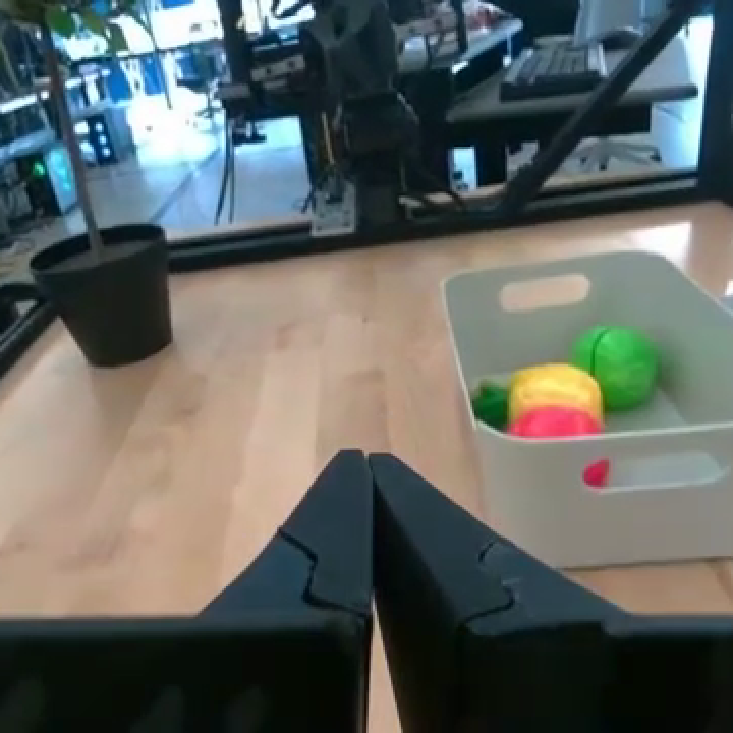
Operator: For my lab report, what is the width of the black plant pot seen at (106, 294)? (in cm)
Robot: 9.4 centimeters
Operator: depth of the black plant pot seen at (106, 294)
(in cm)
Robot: 53.5 centimeters
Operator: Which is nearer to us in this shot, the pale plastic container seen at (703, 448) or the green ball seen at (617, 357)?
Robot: The pale plastic container
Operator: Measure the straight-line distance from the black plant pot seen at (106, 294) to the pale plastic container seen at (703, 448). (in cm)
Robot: 43.4 centimeters
